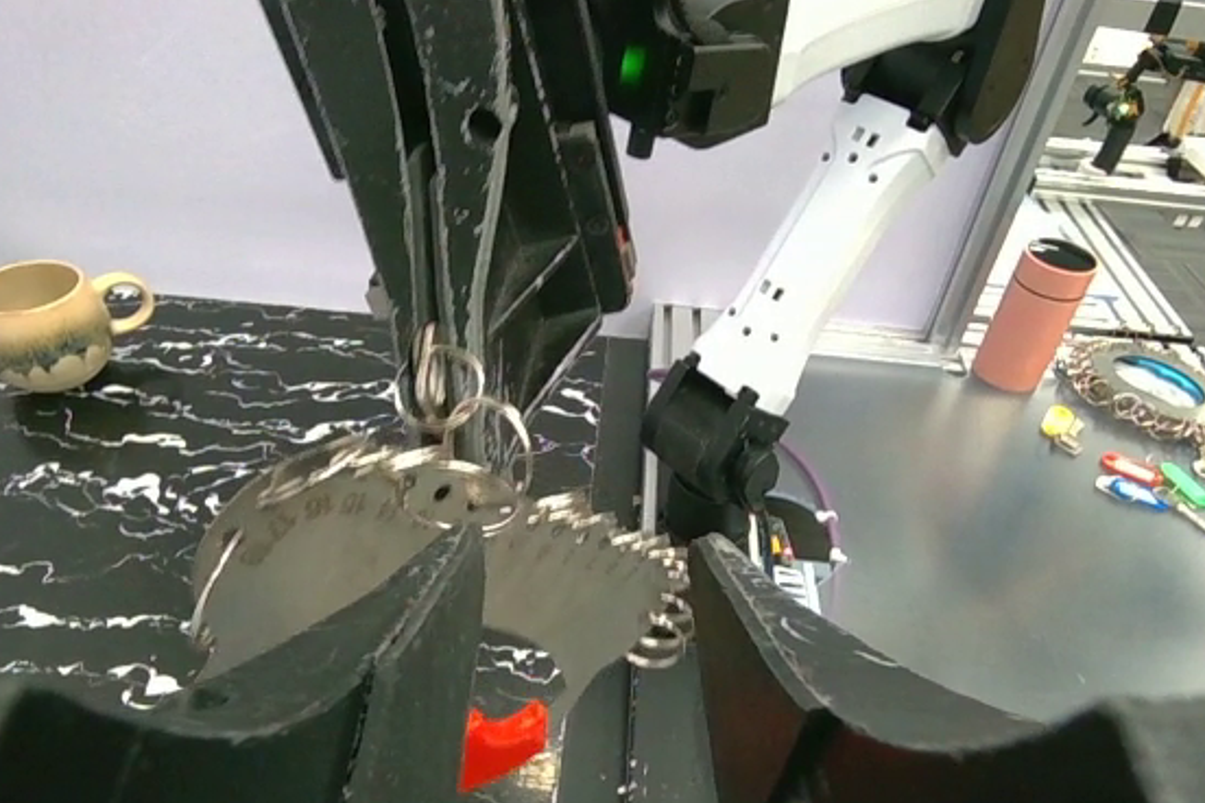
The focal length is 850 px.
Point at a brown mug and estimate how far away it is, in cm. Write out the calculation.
Pixel: (40, 326)
Opposite edges: (60, 262), (60, 391)
Size in pixels = 391 - 262 = 129 px
Physical size: about 11.0 cm
Depth = focal length * physical size / size in pixels = 850 * 11.0 / 129 = 72.5 cm
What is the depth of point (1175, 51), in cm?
110.3
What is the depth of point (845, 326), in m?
0.87
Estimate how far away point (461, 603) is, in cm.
12.2
